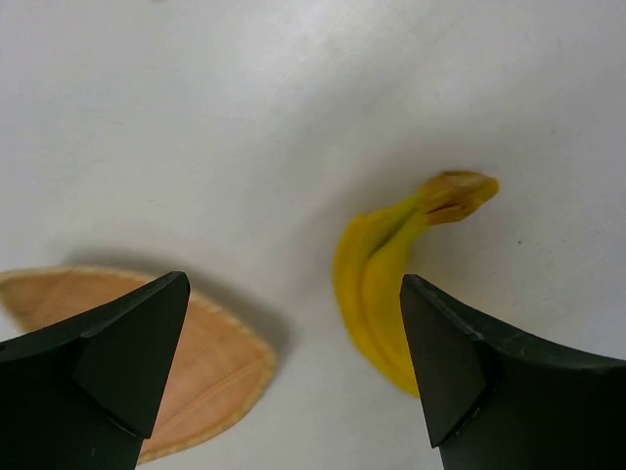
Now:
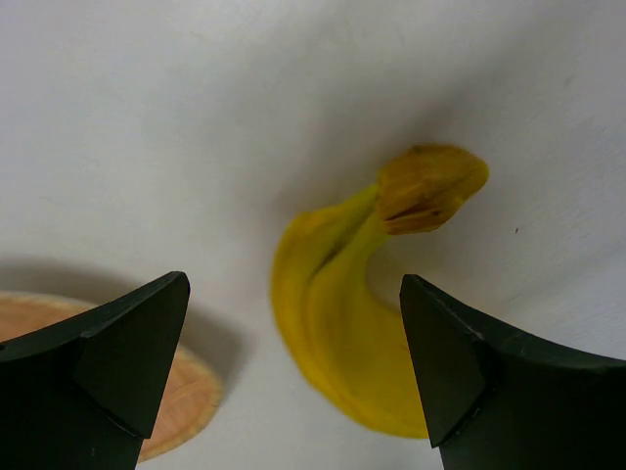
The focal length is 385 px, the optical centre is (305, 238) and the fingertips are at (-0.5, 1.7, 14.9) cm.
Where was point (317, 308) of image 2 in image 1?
[371, 283]
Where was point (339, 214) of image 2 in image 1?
[391, 212]
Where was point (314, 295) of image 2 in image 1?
[369, 274]
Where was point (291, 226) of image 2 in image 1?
[353, 222]
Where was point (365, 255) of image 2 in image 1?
[411, 239]
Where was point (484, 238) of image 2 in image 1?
[494, 248]
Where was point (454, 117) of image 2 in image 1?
[474, 154]
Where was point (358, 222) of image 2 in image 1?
[406, 217]
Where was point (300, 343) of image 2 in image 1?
[356, 319]
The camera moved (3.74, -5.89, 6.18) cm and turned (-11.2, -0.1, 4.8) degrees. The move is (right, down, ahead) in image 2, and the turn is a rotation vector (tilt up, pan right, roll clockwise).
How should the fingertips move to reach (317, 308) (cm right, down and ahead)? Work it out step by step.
Same point in image 1: (371, 283)
Lens distortion: small
Corrected for the turn = (371, 283) rotated by (11.2, 0.1, -4.8) degrees = (372, 202)
Disparity in y = 202 - 308 = -106 px
Pixels from centre = 202 - 238 = -36 px
Depth = (focal length * move down - pixels from centre * move ahead) / disparity = (385 * (-5.89) - (-36) * 6.18) / (-106) = (-2267.65 - (-222.48)) / (-106) = -2045.17 / (-106) = 19.3 cm
Right of the camera = (x - centre x) * depth / focal length = (317 - 305) * 19.3 / 385 = 0.6 cm
Down from the camera = (y - centre y) * depth / focal length = (308 - 238) * 19.3 / 385 = 3.5 cm
Offset = (right, down, depth) - fingertips = (0.6, 3.5, 19.3) - (-0.5, 1.7, 14.9) = (1.1, 1.8, 4.4) cm
Is that point where the fingertips would close? no
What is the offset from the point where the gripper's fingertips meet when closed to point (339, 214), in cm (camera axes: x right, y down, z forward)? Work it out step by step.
Same point in image 1: (391, 212)
Lens distortion: small
Corrected for the turn = (391, 212) rotated by (11.2, 0.1, -4.8) degrees = (389, 127)
Disparity in y = 127 - 214 = -87 px
Pixels from centre = 127 - 238 = -111 px
Depth = (focal length * move down - pixels from centre * move ahead) / disparity = (385 * (-5.89) - (-111) * 6.18) / (-87) = (-2267.65 - (-685.98)) / (-87) = -1581.67 / (-87) = 18.2 cm
Right of the camera = (x - centre x) * depth / focal length = (339 - 305) * 18.2 / 385 = 1.6 cm
Down from the camera = (y - centre y) * depth / focal length = (214 - 238) * 18.2 / 385 = -1.1 cm
Offset = (right, down, depth) - fingertips = (1.6, -1.1, 18.2) - (-0.5, 1.7, 14.9) = (2.1, -2.8, 3.3) cm
Is that point where the fingertips would close? no
